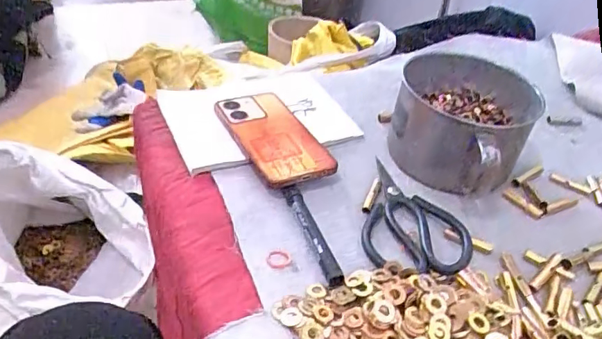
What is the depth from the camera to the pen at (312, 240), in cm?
44.6
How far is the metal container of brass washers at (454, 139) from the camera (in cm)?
54.3
